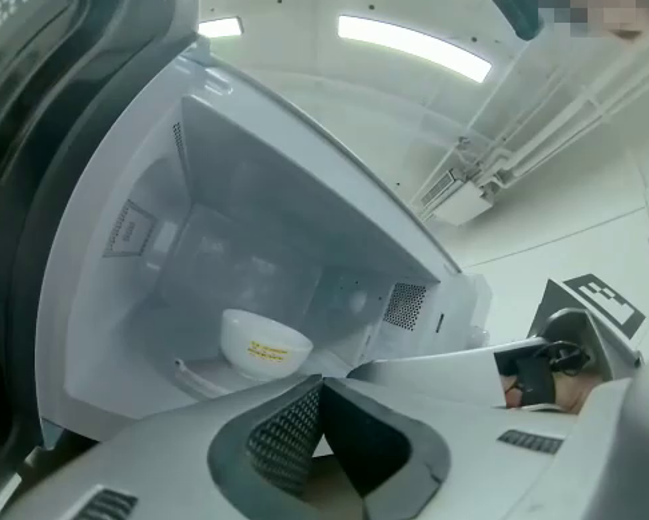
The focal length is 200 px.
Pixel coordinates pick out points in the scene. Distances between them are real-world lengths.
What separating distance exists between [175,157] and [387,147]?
10.928 feet

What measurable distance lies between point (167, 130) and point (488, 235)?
326.9 cm

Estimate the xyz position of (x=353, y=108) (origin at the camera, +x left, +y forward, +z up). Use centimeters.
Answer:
(-38.6, 241.2, 206.0)

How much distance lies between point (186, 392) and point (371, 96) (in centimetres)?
302.1

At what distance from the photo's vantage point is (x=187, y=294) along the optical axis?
11.81 inches

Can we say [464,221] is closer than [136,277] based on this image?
No

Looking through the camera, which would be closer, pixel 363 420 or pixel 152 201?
pixel 363 420

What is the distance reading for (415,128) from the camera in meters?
2.300

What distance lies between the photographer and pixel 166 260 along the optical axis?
0.880 feet

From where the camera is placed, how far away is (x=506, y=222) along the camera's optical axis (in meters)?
2.045

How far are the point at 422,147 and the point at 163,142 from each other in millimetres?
3227

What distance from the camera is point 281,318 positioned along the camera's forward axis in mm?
391

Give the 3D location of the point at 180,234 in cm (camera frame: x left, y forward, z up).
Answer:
(22.9, 28.4, 4.4)

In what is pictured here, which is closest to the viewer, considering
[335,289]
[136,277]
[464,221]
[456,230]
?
[136,277]

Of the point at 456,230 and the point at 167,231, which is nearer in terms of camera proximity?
the point at 167,231

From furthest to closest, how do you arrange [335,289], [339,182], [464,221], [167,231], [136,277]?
[464,221] > [335,289] > [167,231] > [136,277] > [339,182]

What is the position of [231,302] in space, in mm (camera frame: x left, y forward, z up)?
(170, 344, -77)

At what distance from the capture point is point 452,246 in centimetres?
323.8

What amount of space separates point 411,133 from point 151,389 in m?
3.195

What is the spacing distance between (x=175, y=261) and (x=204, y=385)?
0.234 m

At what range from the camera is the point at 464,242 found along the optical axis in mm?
2916

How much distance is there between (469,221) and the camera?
2936 millimetres

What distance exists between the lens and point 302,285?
1.337 feet
